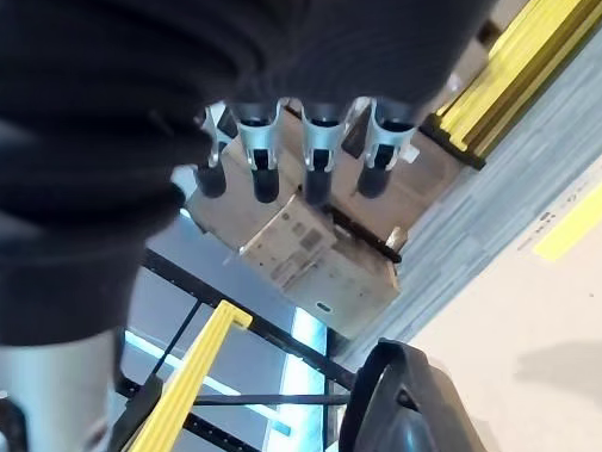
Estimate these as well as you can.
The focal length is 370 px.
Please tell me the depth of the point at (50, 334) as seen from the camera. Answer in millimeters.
Approx. 99 millimeters
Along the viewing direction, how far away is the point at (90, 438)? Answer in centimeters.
Approx. 12.8 centimeters
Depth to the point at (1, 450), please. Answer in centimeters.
Approx. 11.5 centimeters
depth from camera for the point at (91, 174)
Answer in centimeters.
Approx. 8.6 centimeters
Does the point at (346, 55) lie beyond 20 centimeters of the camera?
No
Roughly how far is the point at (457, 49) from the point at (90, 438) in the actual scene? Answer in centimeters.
Approx. 17.5 centimeters
